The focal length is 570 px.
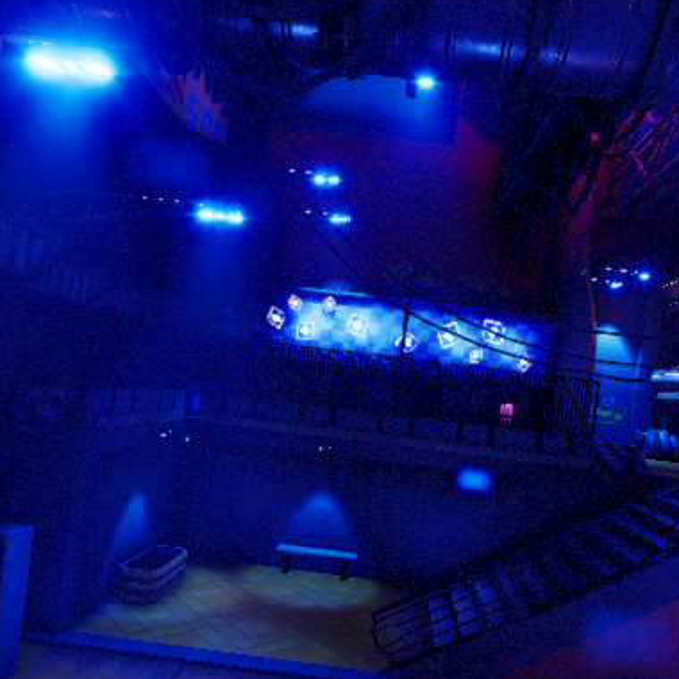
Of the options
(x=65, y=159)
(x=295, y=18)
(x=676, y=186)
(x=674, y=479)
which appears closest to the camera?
(x=295, y=18)

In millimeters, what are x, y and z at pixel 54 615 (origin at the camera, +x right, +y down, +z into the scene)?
(-5851, 5760, 11890)

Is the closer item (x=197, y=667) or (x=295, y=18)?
(x=295, y=18)

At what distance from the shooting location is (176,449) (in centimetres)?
1765

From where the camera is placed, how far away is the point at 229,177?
1261 centimetres

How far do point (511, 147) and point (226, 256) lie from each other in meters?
12.0

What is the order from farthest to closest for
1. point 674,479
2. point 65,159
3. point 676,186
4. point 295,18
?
1. point 676,186
2. point 674,479
3. point 65,159
4. point 295,18

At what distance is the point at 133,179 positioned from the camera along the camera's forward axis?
14908 mm

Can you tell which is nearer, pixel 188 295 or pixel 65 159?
pixel 65 159

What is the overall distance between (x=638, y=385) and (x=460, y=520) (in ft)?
55.7

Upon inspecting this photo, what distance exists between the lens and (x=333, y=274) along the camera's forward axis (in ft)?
84.3

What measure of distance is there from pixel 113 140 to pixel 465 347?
15.5 m

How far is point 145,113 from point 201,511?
1142 centimetres

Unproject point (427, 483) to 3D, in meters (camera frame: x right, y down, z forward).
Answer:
(2.81, 4.54, 17.36)

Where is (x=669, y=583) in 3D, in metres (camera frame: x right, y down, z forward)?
(6.51, 4.82, 10.39)

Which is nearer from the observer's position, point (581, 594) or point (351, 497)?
point (581, 594)

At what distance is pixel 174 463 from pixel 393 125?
1753cm

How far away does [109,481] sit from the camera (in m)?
13.8

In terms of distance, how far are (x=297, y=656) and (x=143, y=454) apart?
22.1 feet

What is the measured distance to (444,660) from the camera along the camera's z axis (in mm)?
10721

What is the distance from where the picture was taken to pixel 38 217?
10.1 meters

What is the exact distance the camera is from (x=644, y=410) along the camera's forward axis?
93.7ft

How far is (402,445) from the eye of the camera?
17.5m
